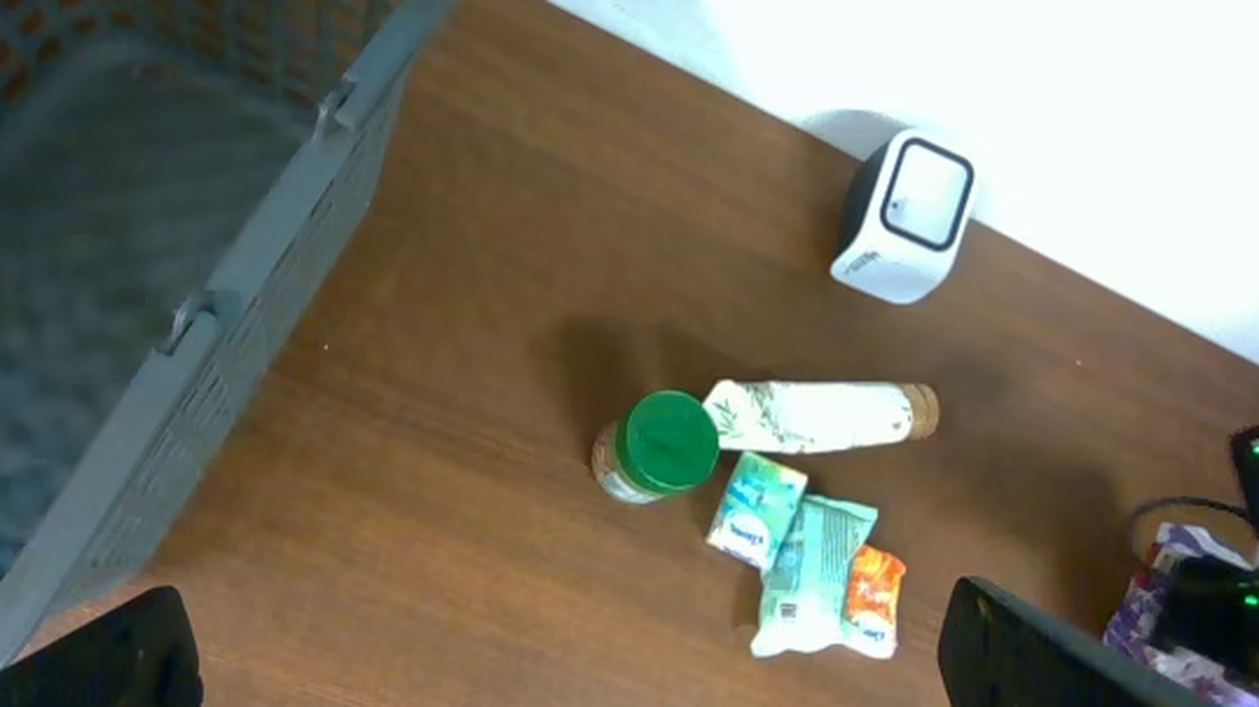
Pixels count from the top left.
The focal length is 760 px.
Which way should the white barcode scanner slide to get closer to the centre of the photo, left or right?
left
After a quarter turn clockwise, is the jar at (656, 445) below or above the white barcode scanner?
above
